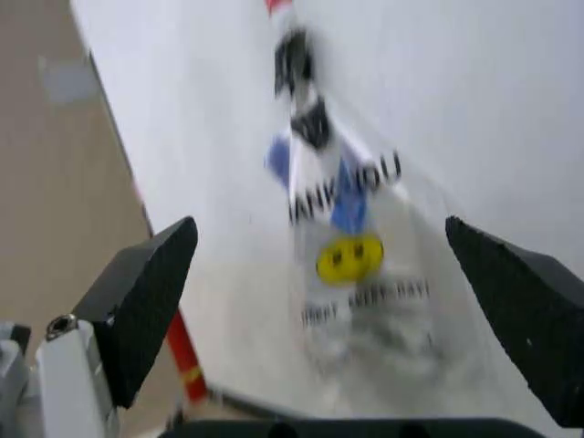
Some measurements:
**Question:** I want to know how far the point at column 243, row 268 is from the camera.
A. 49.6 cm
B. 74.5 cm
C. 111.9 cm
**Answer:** B. 74.5 cm

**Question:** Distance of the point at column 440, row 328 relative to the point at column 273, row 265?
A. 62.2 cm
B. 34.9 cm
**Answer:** B. 34.9 cm

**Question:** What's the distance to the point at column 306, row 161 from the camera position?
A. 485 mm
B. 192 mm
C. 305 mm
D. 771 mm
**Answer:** A. 485 mm

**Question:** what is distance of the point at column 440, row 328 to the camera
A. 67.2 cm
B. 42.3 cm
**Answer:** B. 42.3 cm

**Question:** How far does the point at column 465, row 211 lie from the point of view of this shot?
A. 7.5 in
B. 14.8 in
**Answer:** B. 14.8 in

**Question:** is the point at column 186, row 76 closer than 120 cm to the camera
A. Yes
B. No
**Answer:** A. Yes

